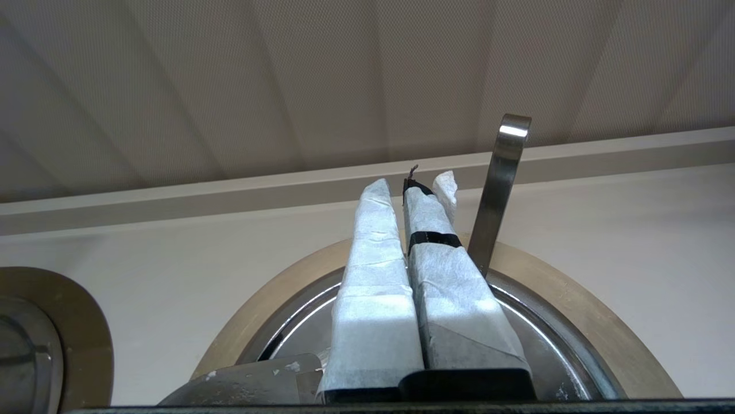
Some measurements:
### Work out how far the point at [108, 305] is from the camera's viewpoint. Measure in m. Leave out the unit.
0.291

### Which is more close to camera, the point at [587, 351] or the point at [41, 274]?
point at [587, 351]

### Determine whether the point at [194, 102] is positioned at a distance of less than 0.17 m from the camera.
nope

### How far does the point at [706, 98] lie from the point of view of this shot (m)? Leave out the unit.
0.299

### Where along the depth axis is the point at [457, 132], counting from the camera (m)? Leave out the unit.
0.316

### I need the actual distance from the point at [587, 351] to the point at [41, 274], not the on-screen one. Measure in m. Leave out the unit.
0.428

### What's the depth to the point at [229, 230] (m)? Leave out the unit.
0.326

